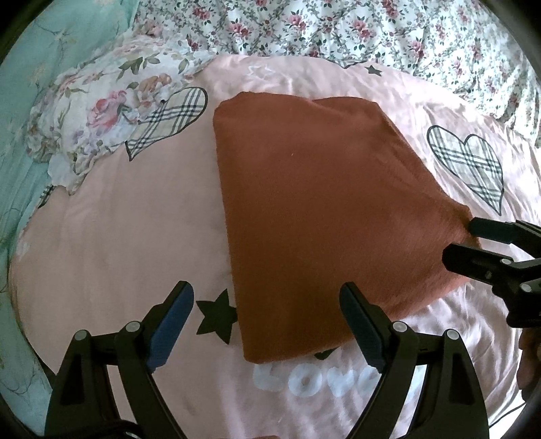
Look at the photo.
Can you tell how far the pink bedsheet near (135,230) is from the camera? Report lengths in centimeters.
21.5 centimeters
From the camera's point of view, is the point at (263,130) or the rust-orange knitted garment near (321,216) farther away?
the point at (263,130)
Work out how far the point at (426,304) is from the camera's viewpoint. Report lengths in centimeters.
13.1 centimeters
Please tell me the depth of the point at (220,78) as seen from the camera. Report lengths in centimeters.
33.4 centimeters
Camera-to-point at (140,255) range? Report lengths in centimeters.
19.9 centimeters
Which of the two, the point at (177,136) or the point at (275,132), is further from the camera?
the point at (177,136)
